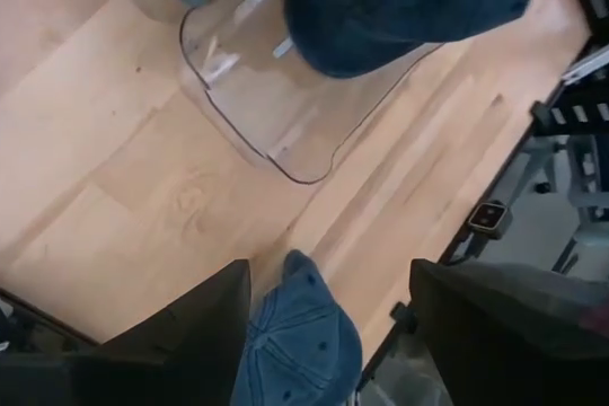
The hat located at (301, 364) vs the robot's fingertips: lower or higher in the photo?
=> lower
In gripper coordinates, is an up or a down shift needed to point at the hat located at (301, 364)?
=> down
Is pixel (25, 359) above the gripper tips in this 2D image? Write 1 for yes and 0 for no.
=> 0
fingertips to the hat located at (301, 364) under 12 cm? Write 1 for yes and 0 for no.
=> 0
